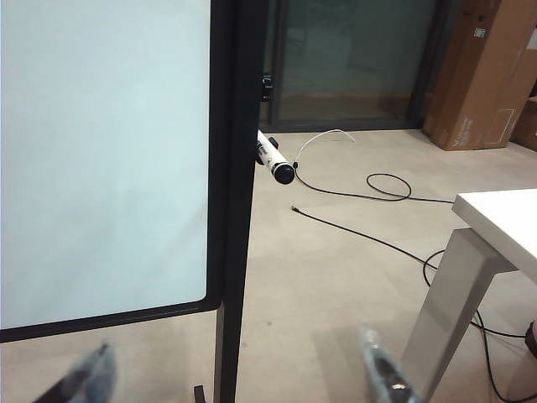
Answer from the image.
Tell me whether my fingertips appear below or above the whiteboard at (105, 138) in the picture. Below.
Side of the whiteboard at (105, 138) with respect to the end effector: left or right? Left.
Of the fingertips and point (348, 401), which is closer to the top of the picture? The fingertips.
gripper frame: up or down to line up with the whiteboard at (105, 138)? Down.
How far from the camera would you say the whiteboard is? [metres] 0.277 meters.
